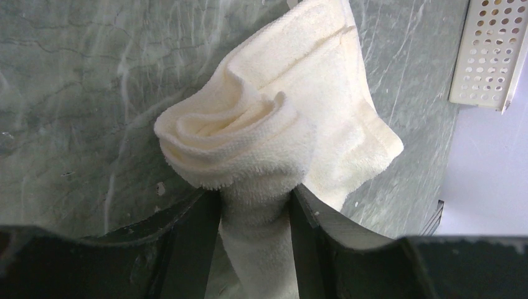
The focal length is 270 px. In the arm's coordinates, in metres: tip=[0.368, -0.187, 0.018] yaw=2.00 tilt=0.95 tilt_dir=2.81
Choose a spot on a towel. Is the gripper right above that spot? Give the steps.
Towel: pixel (279, 127)
Where the gripper would land: (231, 174)
Offset right in the image ≈ -0.007 m (measured parallel to the ground, though from here the point appears right of the landing spot)
Offset up in the image ≈ 0.035 m
Image right, in the arm's axes = (cos(yaw), sin(yaw)) = (cos(2.00), sin(2.00)) = (-0.416, 0.909)
Image up, in the arm's axes = (-sin(yaw), cos(yaw)) = (-0.909, -0.416)
Move = offset right × image right + offset up × image up = -0.007 × (-0.416, 0.909) + 0.035 × (-0.909, -0.416) = (-0.029, -0.021) m
New position = tip + move = (0.368, -0.187) + (-0.029, -0.021) = (0.339, -0.208) m
Length of the move = √((-0.029)² + (-0.021)²) = 0.036 m
Lined up (within 0.02 m)? 0.036 ≥ 0.02, so no
